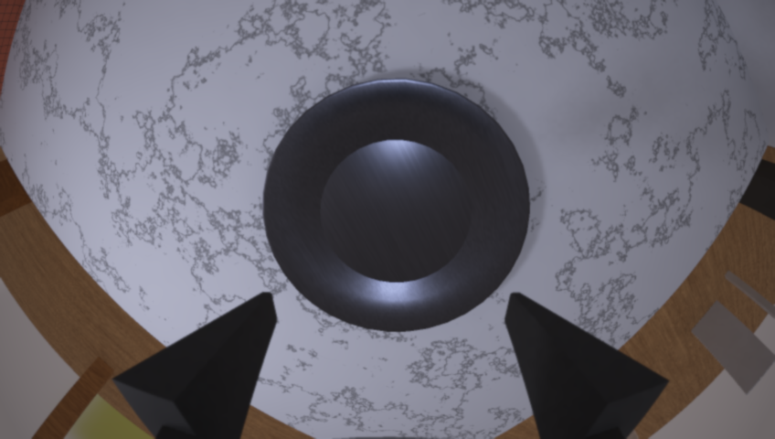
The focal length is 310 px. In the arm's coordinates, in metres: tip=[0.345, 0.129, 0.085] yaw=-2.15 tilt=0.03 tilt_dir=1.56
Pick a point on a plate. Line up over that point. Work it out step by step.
Plate: at (396, 205)
Where the gripper would land: (395, 199)
Error right in the image ~ 0.000 m
Error up in the image ~ -0.006 m
Image right, in the arm's axes = (cos(yaw), sin(yaw)) = (cos(-2.15), sin(-2.15)) = (-0.547, -0.837)
Image up, in the arm's axes = (-sin(yaw), cos(yaw)) = (0.837, -0.547)
Move = error right * image right + error up * image up = 0.000 * (-0.547, -0.837) + (-0.006) * (0.837, -0.547) = (-0.005, 0.003) m
Target = tip + move = (0.345, 0.129) + (-0.005, 0.003) = (0.340, 0.132) m
Length of the move = sqrt((-0.005)**2 + 0.003**2) = 0.006 m
Lined up already (within 0.02 m)? 0.006 < 0.02, so yes
